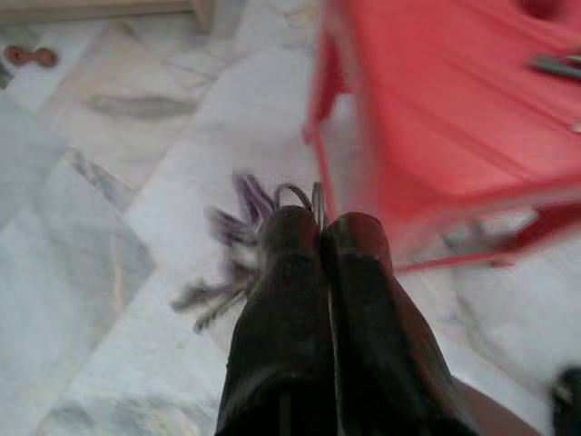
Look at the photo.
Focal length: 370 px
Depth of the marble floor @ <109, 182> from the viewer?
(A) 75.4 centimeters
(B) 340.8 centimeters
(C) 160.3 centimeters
A
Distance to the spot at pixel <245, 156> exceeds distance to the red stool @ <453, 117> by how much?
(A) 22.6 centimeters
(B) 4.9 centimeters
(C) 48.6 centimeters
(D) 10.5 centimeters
C
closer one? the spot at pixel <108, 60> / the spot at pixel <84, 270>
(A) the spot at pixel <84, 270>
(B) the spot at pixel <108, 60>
A
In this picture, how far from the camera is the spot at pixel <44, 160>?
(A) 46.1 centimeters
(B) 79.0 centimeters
B
